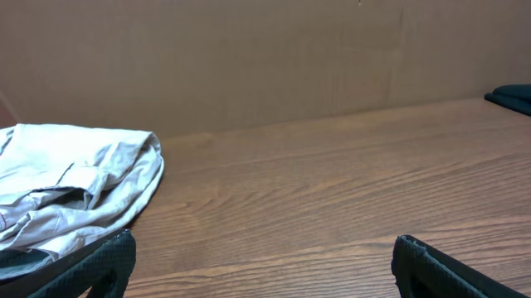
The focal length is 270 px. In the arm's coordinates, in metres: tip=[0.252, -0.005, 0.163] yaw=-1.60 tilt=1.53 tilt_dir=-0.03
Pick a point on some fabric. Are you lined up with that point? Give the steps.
Fabric: pixel (81, 173)
Where the gripper would land if it went straight down: below the picture
Error right in the picture ≈ -0.229 m
Error up in the picture ≈ 0.202 m
Picture right, in the arm's axes = (cos(yaw), sin(yaw)) = (cos(-1.60), sin(-1.60)) = (-0.029, -1.000)
Picture up, in the arm's axes = (-sin(yaw), cos(yaw)) = (1.000, -0.029)
Move = error right × picture right + error up × picture up = -0.229 × (-0.029, -1.000) + 0.202 × (1.000, -0.029) = (0.209, 0.223) m
Goal = tip + move = (0.252, -0.005) + (0.209, 0.223) = (0.461, 0.218) m
Length of the move = √(0.209² + 0.223²) = 0.306 m
Lined up (within 0.02 m)? 0.306 ≥ 0.02, so no
